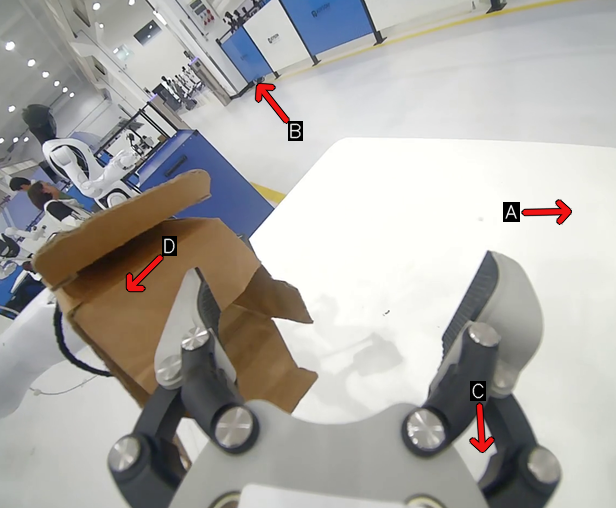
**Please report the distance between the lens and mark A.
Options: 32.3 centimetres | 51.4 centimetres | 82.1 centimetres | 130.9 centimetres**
32.3 centimetres

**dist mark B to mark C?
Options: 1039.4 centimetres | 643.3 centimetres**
643.3 centimetres

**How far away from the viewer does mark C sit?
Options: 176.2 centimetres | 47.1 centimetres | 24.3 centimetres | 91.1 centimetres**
24.3 centimetres

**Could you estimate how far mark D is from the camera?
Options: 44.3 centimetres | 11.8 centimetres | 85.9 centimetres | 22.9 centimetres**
11.8 centimetres

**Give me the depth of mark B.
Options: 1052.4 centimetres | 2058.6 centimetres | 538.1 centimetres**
538.1 centimetres

